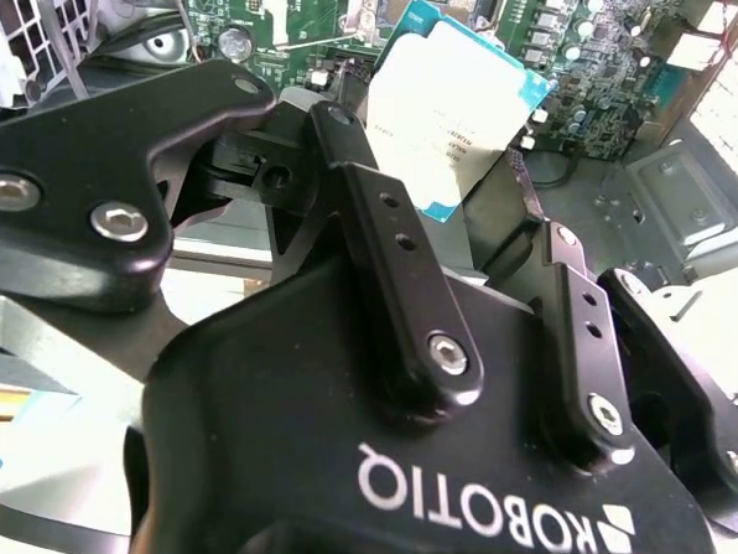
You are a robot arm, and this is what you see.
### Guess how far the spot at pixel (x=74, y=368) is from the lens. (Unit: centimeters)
6.4

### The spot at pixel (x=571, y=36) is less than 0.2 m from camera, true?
no

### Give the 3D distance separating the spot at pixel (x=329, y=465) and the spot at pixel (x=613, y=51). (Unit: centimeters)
33.2

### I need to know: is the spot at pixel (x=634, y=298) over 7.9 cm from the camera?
yes

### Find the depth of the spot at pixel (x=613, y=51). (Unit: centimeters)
29.9

